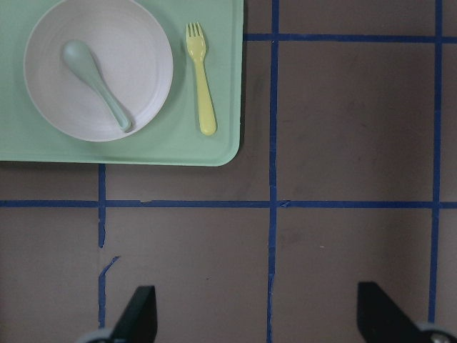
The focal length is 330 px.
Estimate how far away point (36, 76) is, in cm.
46.5
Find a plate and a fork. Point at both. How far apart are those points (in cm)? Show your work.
Plate: at (132, 43), depth ≈ 46.5 cm
Fork: at (202, 89), depth ≈ 46.2 cm
Gap in the image plane ≈ 11.9 cm
Depth gap = 46.5 - 46.2 = 0.3 cm
Straight-line distance = √(gap in the image plane² + depth gap²) = √(11.9² + 0.3²) = 11.9 cm
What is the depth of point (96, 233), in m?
0.477
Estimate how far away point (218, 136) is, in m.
0.473
